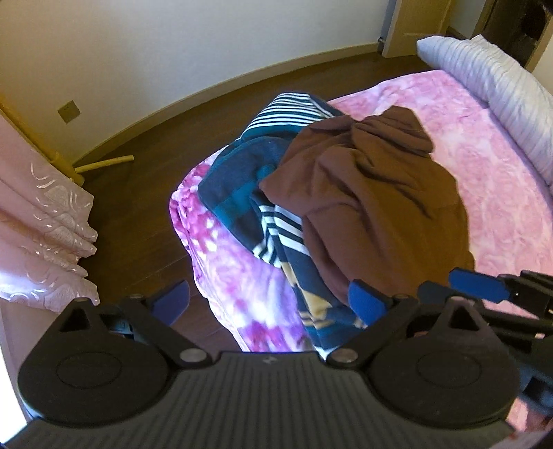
<question>which one closer to camera, the spot at column 400, row 71 or the bed @ column 491, row 193?</question>
<answer>bed @ column 491, row 193</answer>
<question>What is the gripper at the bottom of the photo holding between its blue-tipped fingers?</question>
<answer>Nothing, the fingers are open</answer>
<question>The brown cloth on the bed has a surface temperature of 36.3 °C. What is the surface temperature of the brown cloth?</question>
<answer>36.3 °C</answer>
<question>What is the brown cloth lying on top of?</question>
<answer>Blue patterned cloth on the bed</answer>
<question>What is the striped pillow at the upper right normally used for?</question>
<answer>It is used to support a person's head when they lie down.</answer>
